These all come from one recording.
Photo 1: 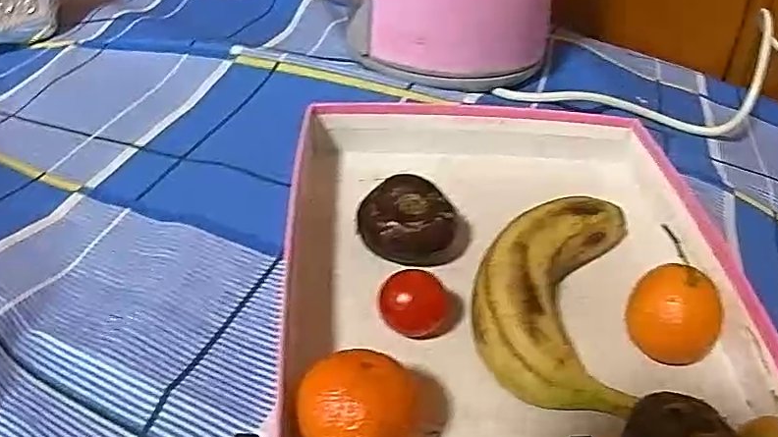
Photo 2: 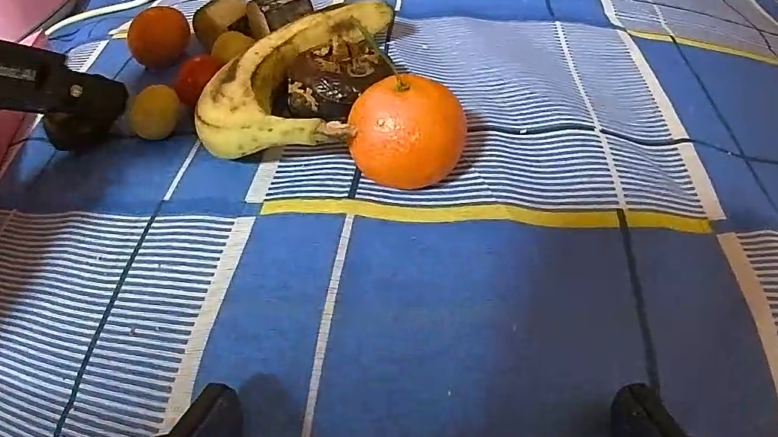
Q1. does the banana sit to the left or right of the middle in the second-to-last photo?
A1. right

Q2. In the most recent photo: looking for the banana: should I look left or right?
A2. left

